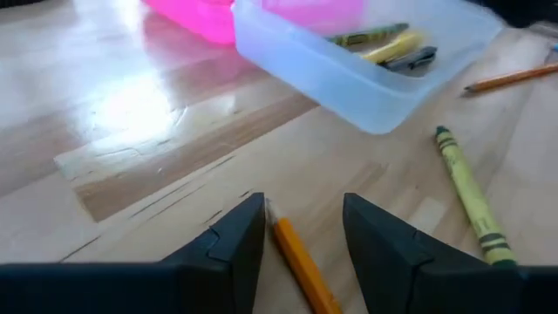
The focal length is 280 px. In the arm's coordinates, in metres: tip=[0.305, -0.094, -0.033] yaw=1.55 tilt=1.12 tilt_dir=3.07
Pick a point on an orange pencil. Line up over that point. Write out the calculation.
Orange pencil: at (315, 279)
Where the gripper would land: (302, 225)
Gap right in the image ≈ 0.002 m
Gap up in the image ≈ -0.025 m
Image right, in the arm's axes = (cos(yaw), sin(yaw)) = (cos(1.55), sin(1.55)) = (0.021, 1.000)
Image up, in the arm's axes = (-sin(yaw), cos(yaw)) = (-1.000, 0.021)
Move = gap right × image right + gap up × image up = 0.002 × (0.021, 1.000) + (-0.025) × (-1.000, 0.021) = (0.025, 0.001) m
Goal = tip + move = (0.305, -0.094) + (0.025, 0.001) = (0.330, -0.093) m
Distance to move = √(0.025² + 0.001²) = 0.025 m
Lined up to begin with (within 0.02 m)? 0.025 ≥ 0.02, so no
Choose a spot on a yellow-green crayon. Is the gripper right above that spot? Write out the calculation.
Yellow-green crayon: at (499, 256)
Where the gripper would land: (302, 225)
Gap right in the image ≈ 0.076 m
Gap up in the image ≈ -0.013 m
Image right, in the arm's axes = (cos(yaw), sin(yaw)) = (cos(1.55), sin(1.55)) = (0.021, 1.000)
Image up, in the arm's axes = (-sin(yaw), cos(yaw)) = (-1.000, 0.021)
Move = gap right × image right + gap up × image up = 0.076 × (0.021, 1.000) + (-0.013) × (-1.000, 0.021) = (0.015, 0.076) m
Goal = tip + move = (0.305, -0.094) + (0.015, 0.076) = (0.320, -0.018) m
Distance to move = √(0.015² + 0.076²) = 0.077 m
Lined up (within 0.02 m)? 0.077 ≥ 0.02, so no
